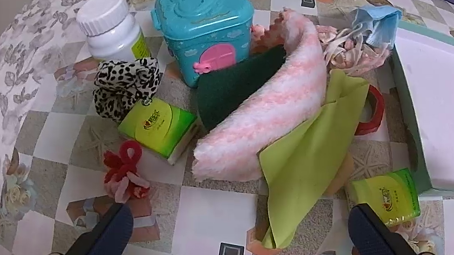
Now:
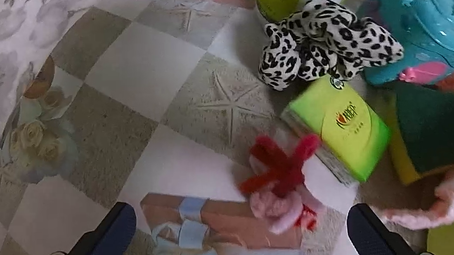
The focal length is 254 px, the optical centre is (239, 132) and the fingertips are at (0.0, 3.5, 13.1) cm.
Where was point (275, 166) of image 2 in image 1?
[113, 166]
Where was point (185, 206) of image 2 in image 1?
[85, 204]
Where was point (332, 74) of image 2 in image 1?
[141, 98]
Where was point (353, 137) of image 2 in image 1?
[155, 132]
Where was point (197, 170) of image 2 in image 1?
[87, 183]
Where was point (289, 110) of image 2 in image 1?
[119, 131]
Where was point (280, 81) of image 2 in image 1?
[113, 117]
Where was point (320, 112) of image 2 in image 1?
[132, 125]
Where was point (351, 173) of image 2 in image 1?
[161, 155]
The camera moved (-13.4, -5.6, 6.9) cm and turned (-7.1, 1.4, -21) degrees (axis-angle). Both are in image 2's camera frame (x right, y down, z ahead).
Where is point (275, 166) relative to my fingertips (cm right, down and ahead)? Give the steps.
In image 1: (113, 166)
Lens distortion: too large to triangulate
Depth ≈ 13.1 cm
Right of the camera = (x - centre x) · depth / focal length = (275 - 239) · 13.1 / 254 = 1.9 cm
Down from the camera = (y - centre y) · depth / focal length = (166 - 132) · 13.1 / 254 = 1.8 cm
Offset = (right, down, depth) - fingertips = (1.9, 1.8, 13.1) - (0.0, 3.5, 13.1) = (1.9, -1.7, 0.0) cm
Between the fingers? maybe
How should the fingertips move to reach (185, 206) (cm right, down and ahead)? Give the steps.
In image 1: (85, 204)
Lens distortion: too large to triangulate
Depth ≈ 13.7 cm
Right of the camera ≈ -3.1 cm
Down from the camera ≈ 4.1 cm
Offset = (right, down, depth) - fingertips = (-3.1, 4.1, 13.7) - (0.0, 3.5, 13.1) = (-3.1, 0.6, 0.6) cm
Between the fingers? maybe
